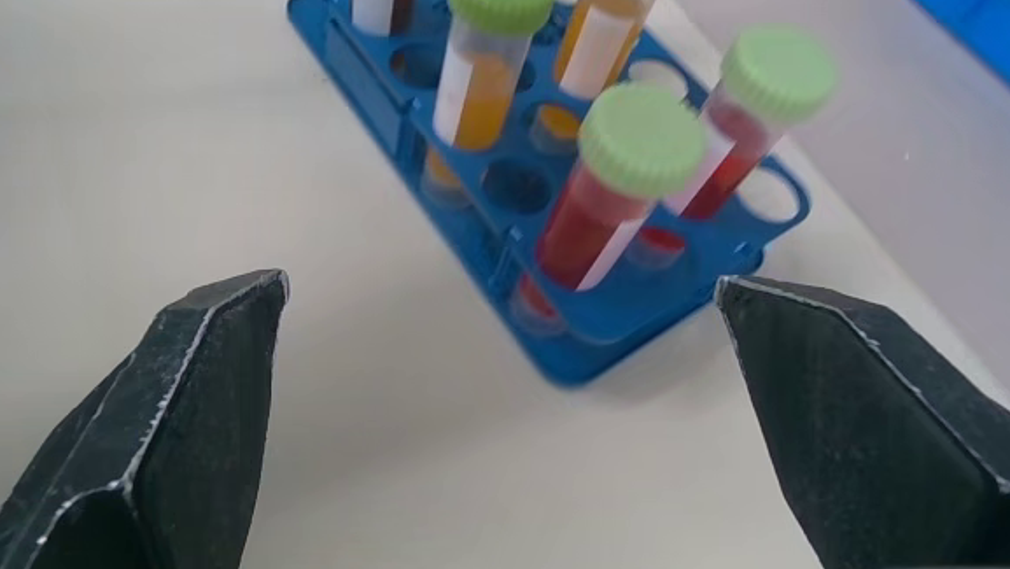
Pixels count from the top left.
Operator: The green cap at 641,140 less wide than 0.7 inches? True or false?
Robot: false
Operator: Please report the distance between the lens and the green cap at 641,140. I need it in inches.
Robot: 7.6 inches
